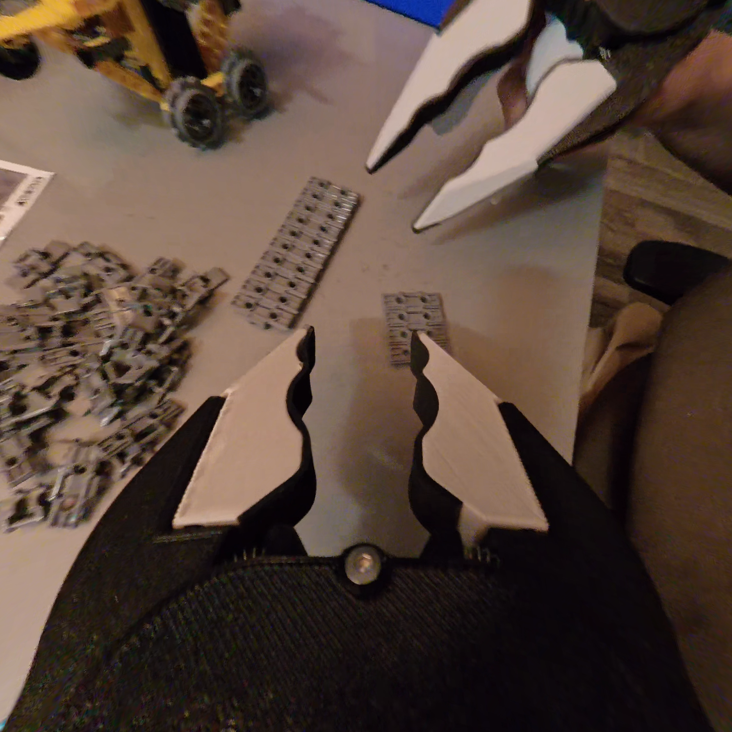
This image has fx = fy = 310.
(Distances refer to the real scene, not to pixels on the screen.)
I'd like to know the distance between pixel [80, 98] and pixel [367, 211]. Answer in a sentence. -> The segment joining pixel [80, 98] and pixel [367, 211] has a length of 238 mm.
For this image, is pixel [568, 674] less than 25 mm away from the camera? (yes/no) -> No.
Guess how far pixel [367, 211] is from the lens. Tell me briefly. -> The z-distance from the camera to pixel [367, 211] is 232 mm.
Depth reading at pixel [80, 98]? Tell me briefly. -> The distance between the lens and pixel [80, 98] is 242 mm.
Which is nearest the camera out of pixel [239, 79] and pixel [695, 658]? Answer in a sentence. -> From the camera's viewpoint, the closer of pixel [239, 79] and pixel [695, 658] is pixel [695, 658].
What distance separates pixel [729, 501] from the camera? Tell me briefly. -> In camera coordinates, pixel [729, 501] has a depth of 147 mm.
